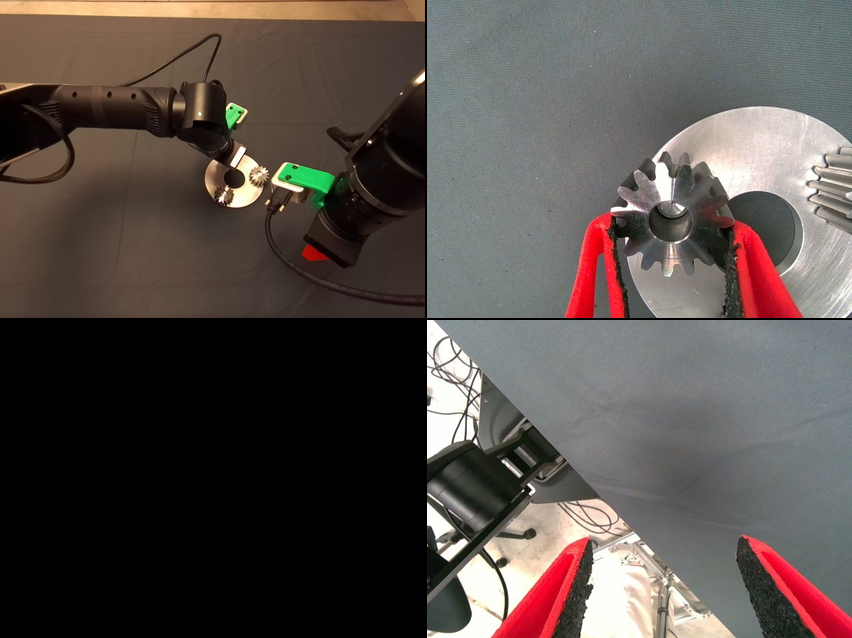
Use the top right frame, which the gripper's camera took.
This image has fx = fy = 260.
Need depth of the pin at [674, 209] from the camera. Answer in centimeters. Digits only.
9.5
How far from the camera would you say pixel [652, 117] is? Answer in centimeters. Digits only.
13.2
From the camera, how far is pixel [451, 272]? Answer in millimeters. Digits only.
142
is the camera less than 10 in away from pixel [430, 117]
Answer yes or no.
Yes
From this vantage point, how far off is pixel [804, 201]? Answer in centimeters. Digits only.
12.4
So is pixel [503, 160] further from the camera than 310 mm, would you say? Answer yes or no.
No
